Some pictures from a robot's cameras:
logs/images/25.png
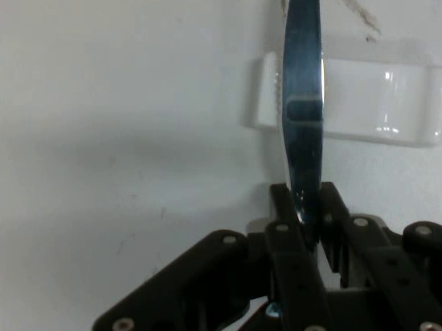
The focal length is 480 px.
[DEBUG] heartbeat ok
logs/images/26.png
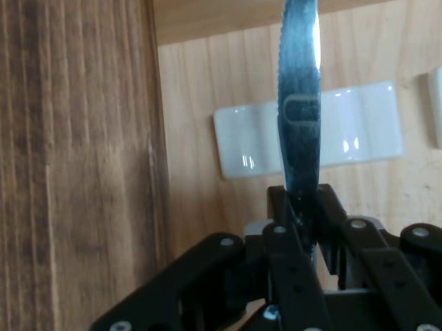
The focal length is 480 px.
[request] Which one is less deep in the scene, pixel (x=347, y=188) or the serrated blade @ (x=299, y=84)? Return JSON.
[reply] {"value": "serrated blade @ (x=299, y=84)"}
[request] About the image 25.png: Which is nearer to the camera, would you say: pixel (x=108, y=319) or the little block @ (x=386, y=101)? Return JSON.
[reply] {"value": "pixel (x=108, y=319)"}
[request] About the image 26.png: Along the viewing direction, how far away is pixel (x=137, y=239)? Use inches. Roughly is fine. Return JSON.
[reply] {"value_in": 8}
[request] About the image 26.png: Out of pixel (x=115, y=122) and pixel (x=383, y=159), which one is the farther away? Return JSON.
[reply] {"value": "pixel (x=383, y=159)"}
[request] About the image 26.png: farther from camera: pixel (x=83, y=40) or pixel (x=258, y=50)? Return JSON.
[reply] {"value": "pixel (x=258, y=50)"}
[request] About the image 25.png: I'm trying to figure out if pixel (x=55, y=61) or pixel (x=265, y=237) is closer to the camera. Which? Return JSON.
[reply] {"value": "pixel (x=265, y=237)"}
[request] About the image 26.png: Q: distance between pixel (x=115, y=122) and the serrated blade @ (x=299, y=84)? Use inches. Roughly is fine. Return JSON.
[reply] {"value_in": 3}
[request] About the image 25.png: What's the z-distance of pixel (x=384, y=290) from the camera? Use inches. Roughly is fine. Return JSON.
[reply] {"value_in": 4}
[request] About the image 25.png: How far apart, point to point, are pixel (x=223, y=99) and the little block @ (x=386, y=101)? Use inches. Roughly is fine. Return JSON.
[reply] {"value_in": 3}
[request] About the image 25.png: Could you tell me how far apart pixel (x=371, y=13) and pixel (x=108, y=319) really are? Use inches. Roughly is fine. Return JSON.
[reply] {"value_in": 7}
